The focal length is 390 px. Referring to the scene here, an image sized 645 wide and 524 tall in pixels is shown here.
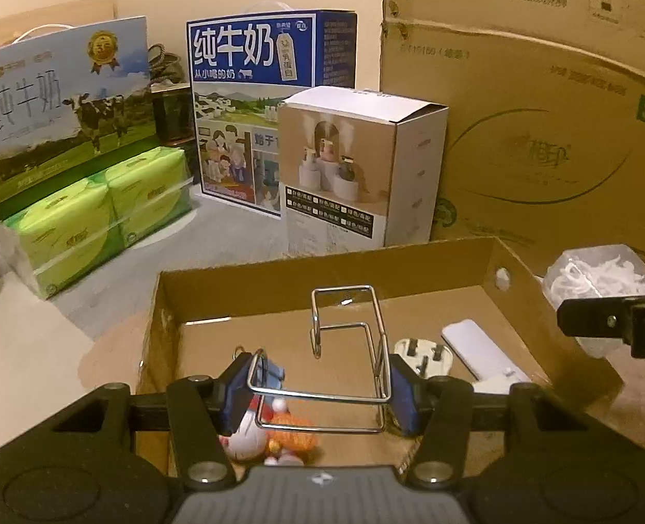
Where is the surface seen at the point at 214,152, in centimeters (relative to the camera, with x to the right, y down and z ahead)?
(-15.8, -16.0, 53.2)

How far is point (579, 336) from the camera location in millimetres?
153

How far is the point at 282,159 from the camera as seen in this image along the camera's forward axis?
0.381 metres

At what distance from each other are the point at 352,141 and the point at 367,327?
0.164 meters

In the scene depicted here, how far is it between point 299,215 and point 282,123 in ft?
0.322

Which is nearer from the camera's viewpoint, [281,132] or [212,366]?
[212,366]

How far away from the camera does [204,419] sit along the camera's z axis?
0.256 feet

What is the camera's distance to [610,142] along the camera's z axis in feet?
0.987

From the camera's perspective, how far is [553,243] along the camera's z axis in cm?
39.1

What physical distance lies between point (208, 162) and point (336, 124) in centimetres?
29.1

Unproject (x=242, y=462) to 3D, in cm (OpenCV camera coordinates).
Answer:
(-5.4, 13.5, 23.0)

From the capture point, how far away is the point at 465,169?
0.411 m

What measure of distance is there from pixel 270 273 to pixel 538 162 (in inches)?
11.91

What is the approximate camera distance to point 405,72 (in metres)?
0.389

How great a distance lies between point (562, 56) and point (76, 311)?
567mm

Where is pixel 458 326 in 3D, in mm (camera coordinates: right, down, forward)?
(126, 59, 338)

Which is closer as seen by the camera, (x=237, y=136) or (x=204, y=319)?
(x=204, y=319)

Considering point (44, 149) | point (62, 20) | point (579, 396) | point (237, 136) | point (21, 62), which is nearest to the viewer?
point (579, 396)

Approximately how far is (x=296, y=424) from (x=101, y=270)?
326mm

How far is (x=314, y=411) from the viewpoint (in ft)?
0.901

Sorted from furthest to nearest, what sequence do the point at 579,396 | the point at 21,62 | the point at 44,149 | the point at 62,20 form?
the point at 62,20
the point at 44,149
the point at 21,62
the point at 579,396

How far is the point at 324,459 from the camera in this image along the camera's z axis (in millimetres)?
241

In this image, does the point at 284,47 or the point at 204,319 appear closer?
the point at 204,319
